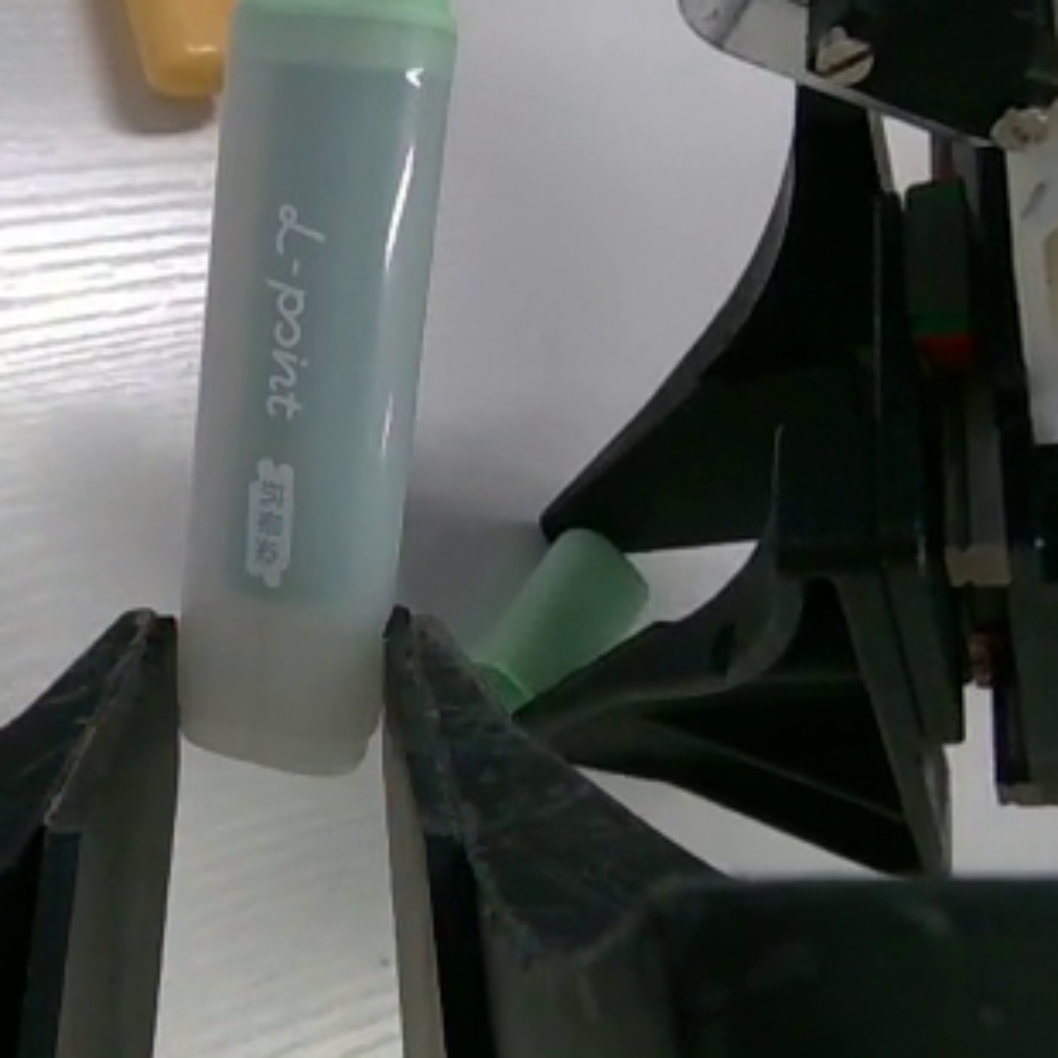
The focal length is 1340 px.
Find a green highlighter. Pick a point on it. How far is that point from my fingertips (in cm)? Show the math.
Where the fingertips would meet: at (280, 640), depth ~ 14.9 cm
Green highlighter: at (342, 22), depth ~ 12.5 cm
Forward = object depth - fingertip depth = 12.5 - 14.9 = -2.4 cm
Right of the fingertips ~ 0.7 cm
Down from the fingertips ~ -6.1 cm
Total distance = sqrt(forward**2 + right**2 + down**2) = sqrt((-2.4)**2 + 0.7**2 + (-6.1)**2) = 6.6 cm
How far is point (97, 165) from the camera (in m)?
0.255
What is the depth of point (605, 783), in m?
0.281
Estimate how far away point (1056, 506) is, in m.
0.153
